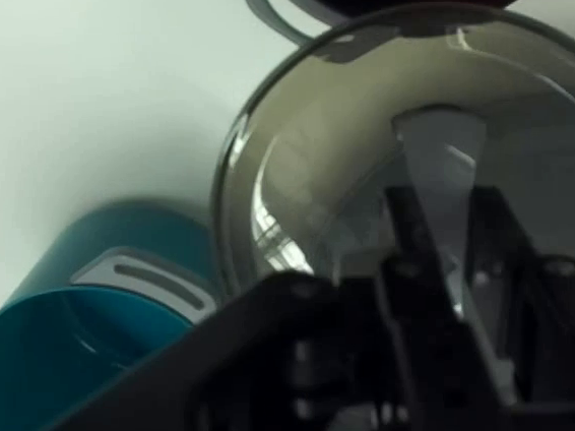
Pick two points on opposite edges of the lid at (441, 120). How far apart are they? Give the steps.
Real span ≈ 5.8 cm
Opposite edges: (441, 4), (443, 256)
Span in pixels = sqrt((443 - 441)^2 + (256 - 4)^2) = 252 px
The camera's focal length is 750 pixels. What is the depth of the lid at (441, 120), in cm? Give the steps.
Distance from the camera = focal length * real span / span in pixels = 750 * 5.8 / 252 = 17.3 cm
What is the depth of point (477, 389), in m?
0.091
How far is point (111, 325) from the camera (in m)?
0.402
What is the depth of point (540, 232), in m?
0.179
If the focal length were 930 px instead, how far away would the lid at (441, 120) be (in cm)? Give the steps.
Distance from the camera = focal length * real span / span in pixels = 930 * 5.8 / 252 = 21.4 cm
